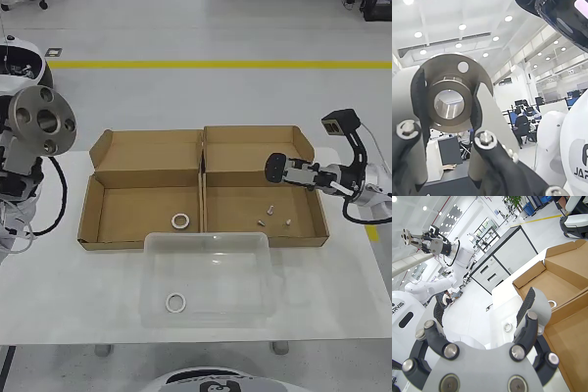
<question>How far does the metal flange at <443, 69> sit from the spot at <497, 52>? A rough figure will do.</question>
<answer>8.9 metres</answer>
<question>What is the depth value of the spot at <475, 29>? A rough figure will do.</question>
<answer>7.6 metres</answer>
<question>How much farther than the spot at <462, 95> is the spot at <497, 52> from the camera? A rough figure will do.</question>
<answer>8.7 metres</answer>
